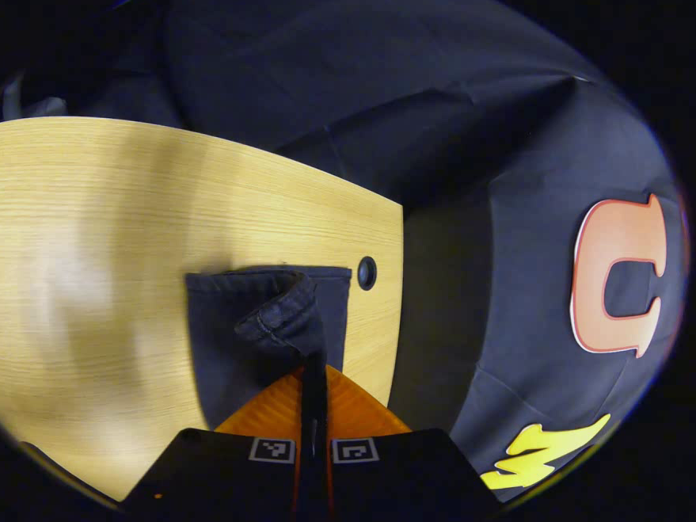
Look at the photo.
is pixel (139,198) closer than 7.4 cm to the camera
[A] No
[B] Yes
Answer: [A]
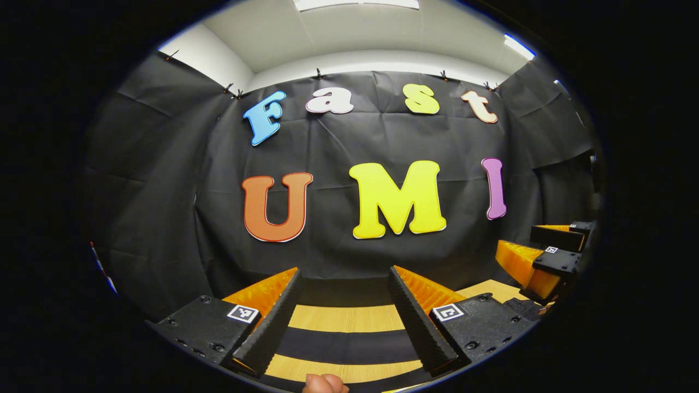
is the wooden table at (344,318) closer than 100 cm to the camera
[A] No
[B] Yes
Answer: [B]
